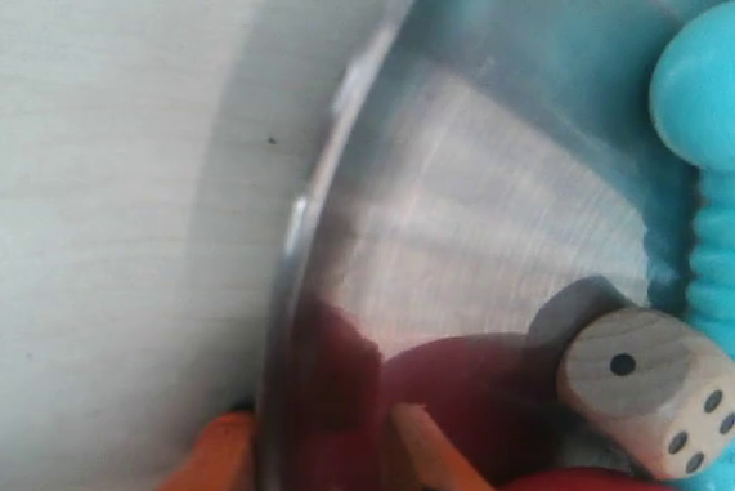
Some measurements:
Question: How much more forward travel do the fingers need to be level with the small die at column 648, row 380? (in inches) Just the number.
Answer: 0.4

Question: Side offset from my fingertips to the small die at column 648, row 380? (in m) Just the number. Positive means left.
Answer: -0.063

